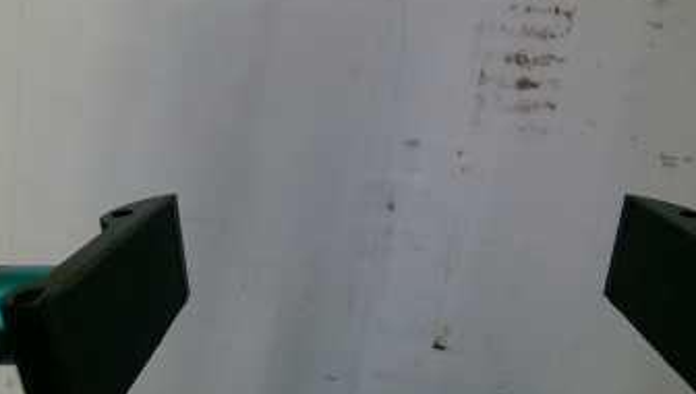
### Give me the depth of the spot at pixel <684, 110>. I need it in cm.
21.2 centimetres

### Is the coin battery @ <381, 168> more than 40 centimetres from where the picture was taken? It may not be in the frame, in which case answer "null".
null

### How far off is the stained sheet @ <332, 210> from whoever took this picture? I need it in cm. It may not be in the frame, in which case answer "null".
22.0 centimetres

